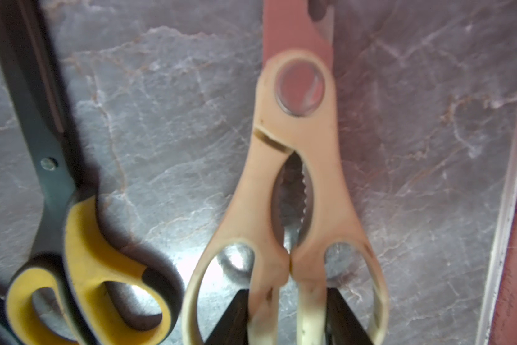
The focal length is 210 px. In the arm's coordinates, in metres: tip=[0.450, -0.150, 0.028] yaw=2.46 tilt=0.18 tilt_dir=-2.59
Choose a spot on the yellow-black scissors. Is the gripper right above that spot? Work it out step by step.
Yellow-black scissors: pixel (74, 260)
Spot straight below the gripper: (284, 277)
Offset right in the image ~ -0.092 m
Offset up in the image ~ 0.020 m
Image right, in the arm's axes = (cos(yaw), sin(yaw)) = (cos(2.46), sin(2.46)) = (-0.777, 0.630)
Image up, in the arm's axes = (-sin(yaw), cos(yaw)) = (-0.630, -0.777)
Move = offset right * image right + offset up * image up = -0.092 * (-0.777, 0.630) + 0.020 * (-0.630, -0.777) = (0.059, -0.073) m
New position = tip + move = (0.450, -0.150) + (0.059, -0.073) = (0.509, -0.223) m
Length of the move = sqrt(0.059**2 + (-0.073)**2) = 0.094 m
Lined up (within 0.02 m)? 0.094 >= 0.02, so no
